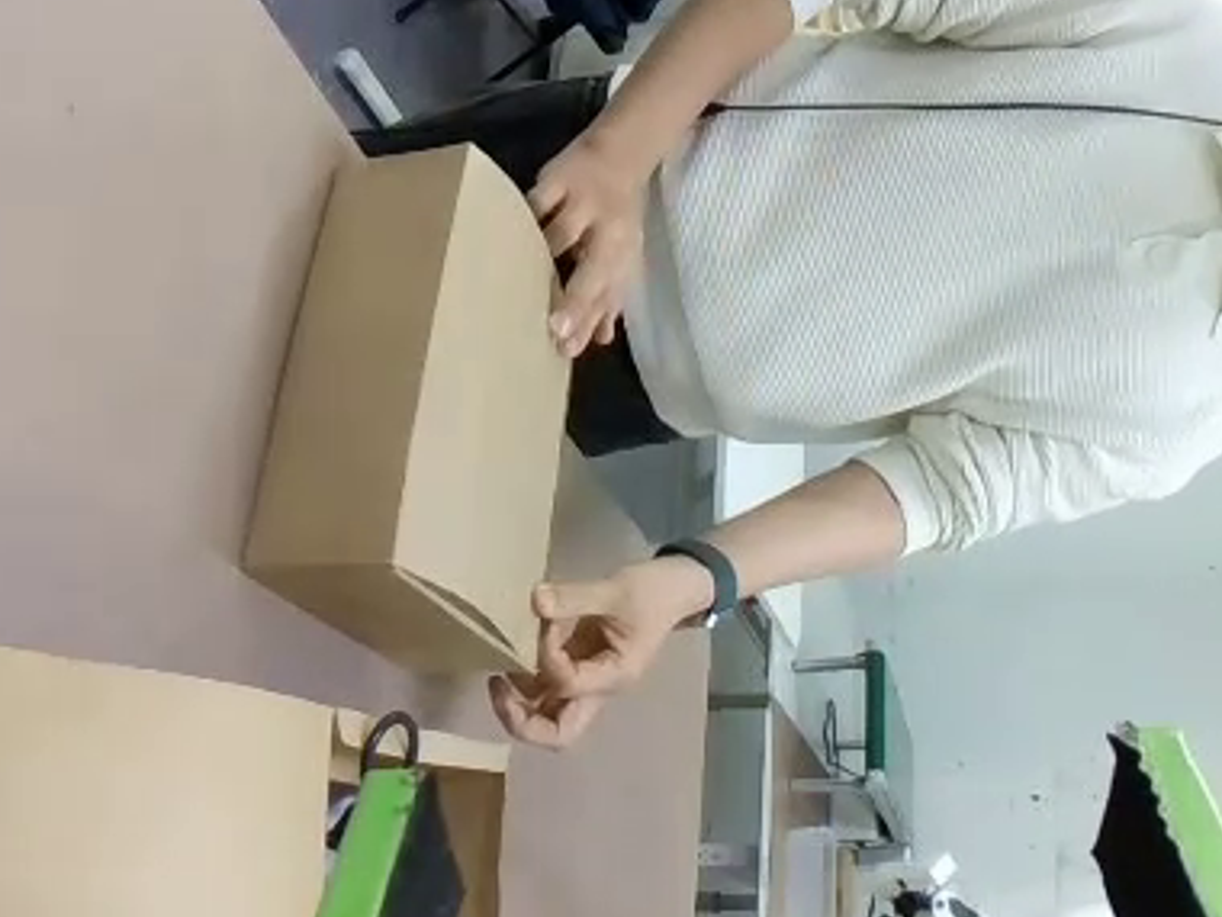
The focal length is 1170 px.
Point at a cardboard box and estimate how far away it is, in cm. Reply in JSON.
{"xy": [416, 432], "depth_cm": 53.1}
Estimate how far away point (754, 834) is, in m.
2.06
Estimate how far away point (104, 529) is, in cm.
43.9
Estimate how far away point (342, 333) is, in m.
0.57
